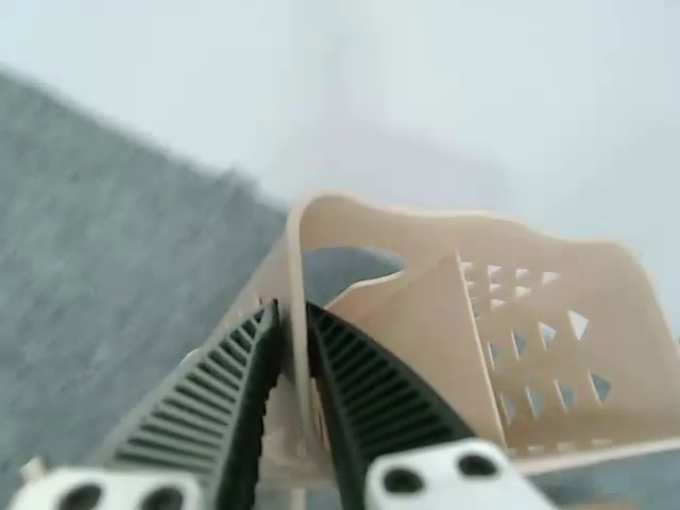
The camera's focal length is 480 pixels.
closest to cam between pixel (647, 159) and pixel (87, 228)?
pixel (87, 228)
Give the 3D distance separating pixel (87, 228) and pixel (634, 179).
around 43.9 centimeters
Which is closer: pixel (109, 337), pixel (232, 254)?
pixel (109, 337)
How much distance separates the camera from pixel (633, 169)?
around 42.1 centimeters
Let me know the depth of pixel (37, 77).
around 33.2 centimeters
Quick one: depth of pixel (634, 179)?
around 42.1 centimeters
